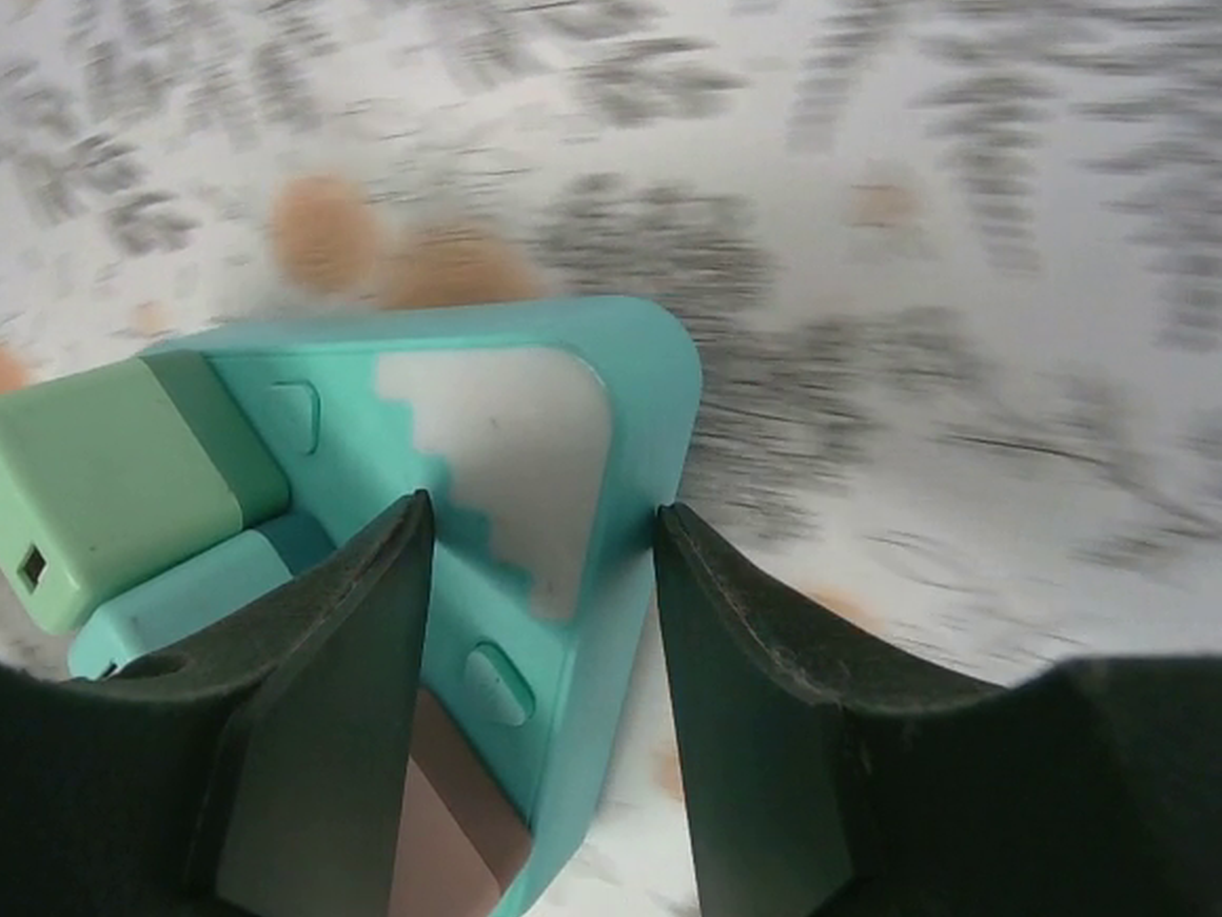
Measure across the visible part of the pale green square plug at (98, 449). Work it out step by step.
True size ≈ 4.0 cm
Edge pixels: (60, 381), (166, 567)
Size in the image = √((166 - 60)² + (567 - 381)²) = 214 px
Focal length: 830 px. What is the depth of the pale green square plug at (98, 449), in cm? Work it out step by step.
Depth = focal length × true size / size in the image = 830 × 4.0 / 214 = 15.5 cm
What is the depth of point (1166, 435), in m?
0.141
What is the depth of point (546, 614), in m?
0.141
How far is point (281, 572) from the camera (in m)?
0.155
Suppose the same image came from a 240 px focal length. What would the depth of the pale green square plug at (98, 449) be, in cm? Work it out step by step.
Depth = focal length × true size / size in the image = 240 × 4.0 / 214 = 4.5 cm
